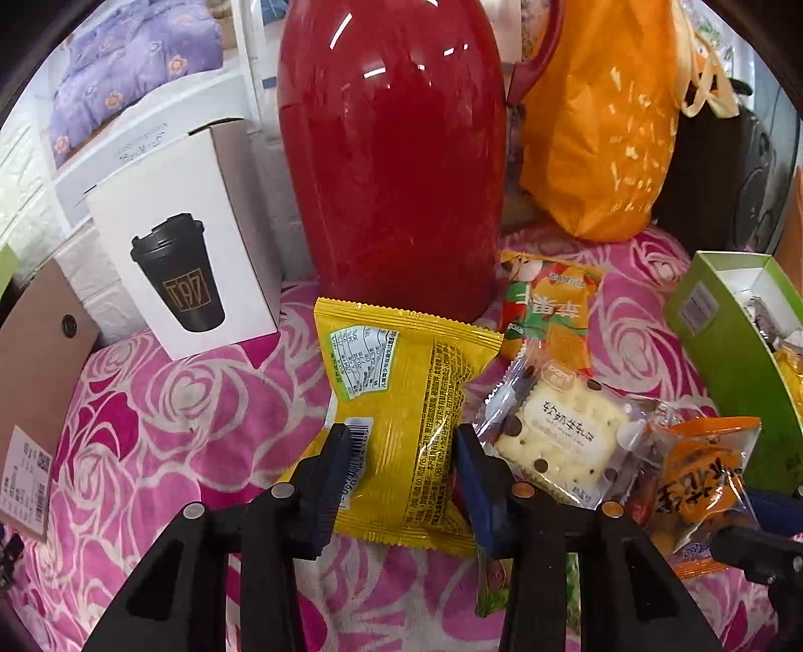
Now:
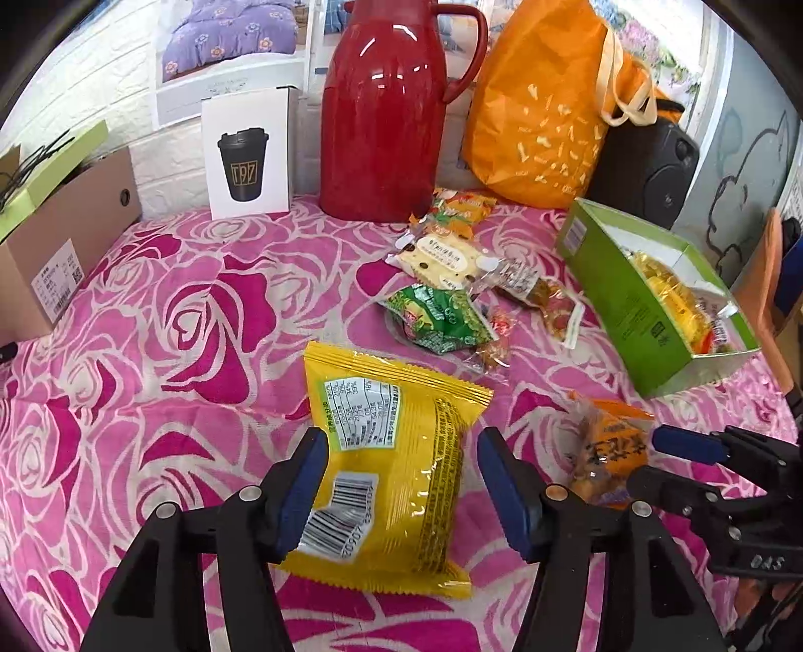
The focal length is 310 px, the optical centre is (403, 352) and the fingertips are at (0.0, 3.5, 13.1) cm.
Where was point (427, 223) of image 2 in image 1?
[527, 349]
